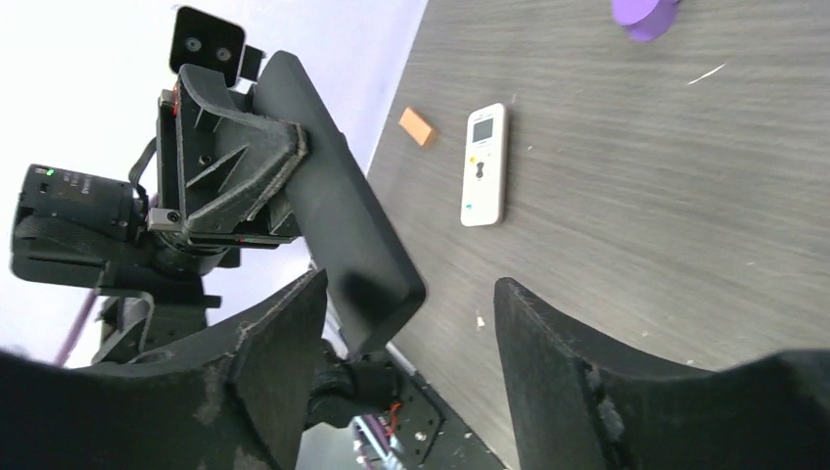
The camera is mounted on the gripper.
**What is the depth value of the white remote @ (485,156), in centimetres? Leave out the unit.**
45.2

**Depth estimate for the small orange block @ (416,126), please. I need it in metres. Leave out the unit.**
0.572

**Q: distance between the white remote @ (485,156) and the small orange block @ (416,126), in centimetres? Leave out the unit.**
15.4

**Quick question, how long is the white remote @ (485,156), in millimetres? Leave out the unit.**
132

